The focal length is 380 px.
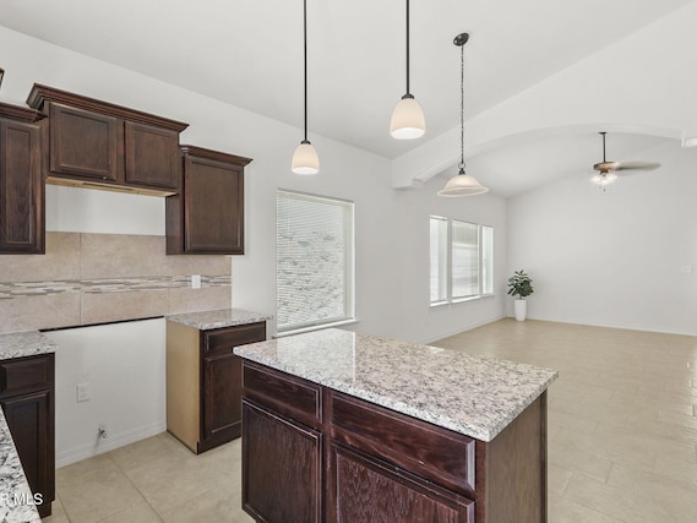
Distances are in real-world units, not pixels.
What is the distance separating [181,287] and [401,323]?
129 inches

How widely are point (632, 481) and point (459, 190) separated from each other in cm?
230

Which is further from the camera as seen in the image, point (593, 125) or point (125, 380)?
point (593, 125)

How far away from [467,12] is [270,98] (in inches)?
71.0

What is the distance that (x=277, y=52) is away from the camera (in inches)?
117

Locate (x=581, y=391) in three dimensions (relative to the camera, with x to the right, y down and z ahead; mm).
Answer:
(2497, 1393, 4071)

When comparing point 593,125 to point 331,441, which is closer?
point 331,441

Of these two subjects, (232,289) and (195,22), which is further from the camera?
(232,289)

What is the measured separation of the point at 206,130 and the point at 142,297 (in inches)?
59.8

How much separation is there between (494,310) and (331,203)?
5.49 meters

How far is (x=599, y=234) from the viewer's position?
25.5 feet

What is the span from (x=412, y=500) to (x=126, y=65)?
333cm

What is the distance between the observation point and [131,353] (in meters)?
2.95

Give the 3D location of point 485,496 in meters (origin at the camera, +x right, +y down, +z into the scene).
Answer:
(0.40, 0.69, 1.12)

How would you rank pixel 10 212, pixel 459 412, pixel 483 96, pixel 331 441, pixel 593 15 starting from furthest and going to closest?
pixel 483 96 > pixel 593 15 > pixel 10 212 > pixel 331 441 > pixel 459 412

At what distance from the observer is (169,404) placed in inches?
122

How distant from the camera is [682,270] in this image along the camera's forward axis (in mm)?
6885

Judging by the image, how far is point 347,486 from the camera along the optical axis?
4.78ft

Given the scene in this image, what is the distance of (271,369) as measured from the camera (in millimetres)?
1780

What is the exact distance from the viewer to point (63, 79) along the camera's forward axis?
2.60 meters

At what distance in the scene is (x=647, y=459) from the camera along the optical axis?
2.69 meters

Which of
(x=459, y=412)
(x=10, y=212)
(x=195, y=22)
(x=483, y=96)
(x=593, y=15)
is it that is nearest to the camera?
(x=459, y=412)

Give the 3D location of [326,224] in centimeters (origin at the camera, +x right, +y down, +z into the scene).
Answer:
(-26, -44, 454)
